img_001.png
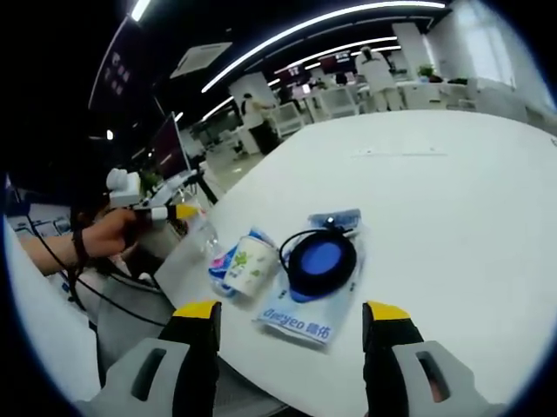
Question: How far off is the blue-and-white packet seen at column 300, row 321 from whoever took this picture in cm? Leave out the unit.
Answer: 20.1

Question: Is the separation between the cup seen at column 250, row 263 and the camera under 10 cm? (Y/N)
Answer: N.

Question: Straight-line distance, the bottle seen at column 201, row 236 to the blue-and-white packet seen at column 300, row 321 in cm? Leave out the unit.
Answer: 28.5

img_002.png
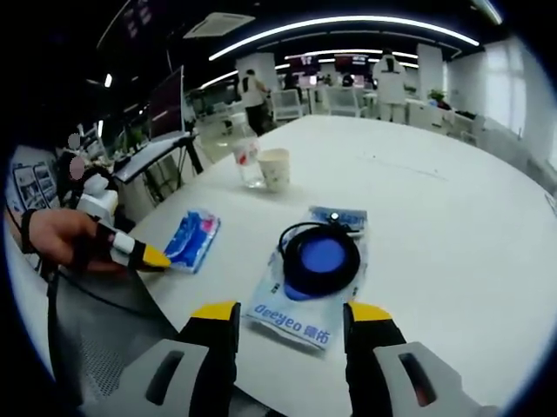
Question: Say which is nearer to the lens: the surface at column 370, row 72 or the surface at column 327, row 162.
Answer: surface at column 327, row 162

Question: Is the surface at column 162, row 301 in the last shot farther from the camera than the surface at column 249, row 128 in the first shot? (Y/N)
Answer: N.

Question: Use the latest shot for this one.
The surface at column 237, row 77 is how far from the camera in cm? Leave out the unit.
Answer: 374.8

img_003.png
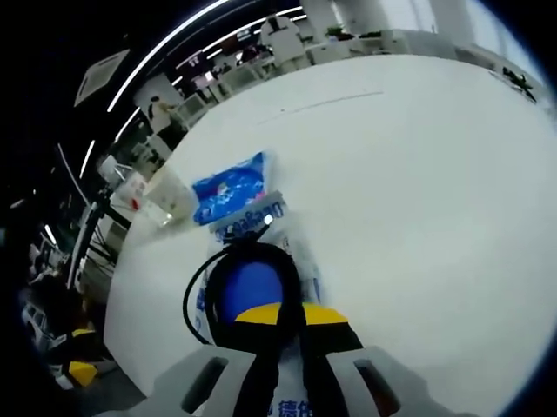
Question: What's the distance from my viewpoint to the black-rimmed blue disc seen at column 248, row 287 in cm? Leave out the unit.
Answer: 14.2

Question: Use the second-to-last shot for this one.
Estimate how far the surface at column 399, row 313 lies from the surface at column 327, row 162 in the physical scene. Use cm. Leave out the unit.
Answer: 42.0

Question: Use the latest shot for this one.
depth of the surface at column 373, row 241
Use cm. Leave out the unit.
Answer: 14.5

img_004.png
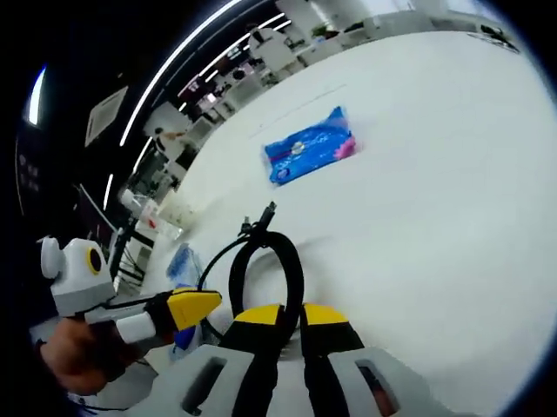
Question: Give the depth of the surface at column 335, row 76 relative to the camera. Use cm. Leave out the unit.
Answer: 39.9

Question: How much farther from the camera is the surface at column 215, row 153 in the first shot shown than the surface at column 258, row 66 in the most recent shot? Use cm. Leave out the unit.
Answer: 202.3

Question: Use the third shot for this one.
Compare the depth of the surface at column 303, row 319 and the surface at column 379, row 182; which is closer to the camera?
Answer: surface at column 303, row 319

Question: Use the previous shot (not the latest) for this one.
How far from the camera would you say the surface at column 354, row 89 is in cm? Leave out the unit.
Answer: 33.8

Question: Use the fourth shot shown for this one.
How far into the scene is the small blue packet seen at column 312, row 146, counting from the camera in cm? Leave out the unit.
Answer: 24.2

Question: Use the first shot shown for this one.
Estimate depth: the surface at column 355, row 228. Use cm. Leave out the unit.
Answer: 27.1

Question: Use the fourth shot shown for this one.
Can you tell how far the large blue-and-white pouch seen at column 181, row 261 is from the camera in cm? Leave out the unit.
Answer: 27.7

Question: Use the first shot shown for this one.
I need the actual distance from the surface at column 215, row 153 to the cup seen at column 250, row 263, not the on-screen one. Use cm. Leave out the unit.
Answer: 468.6

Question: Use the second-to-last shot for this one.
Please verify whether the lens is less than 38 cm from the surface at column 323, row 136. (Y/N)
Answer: Y.

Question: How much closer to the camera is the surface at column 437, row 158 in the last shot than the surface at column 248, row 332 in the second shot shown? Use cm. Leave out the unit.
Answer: 6.2

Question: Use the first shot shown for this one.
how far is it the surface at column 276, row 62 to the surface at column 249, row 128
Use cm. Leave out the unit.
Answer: 240.9

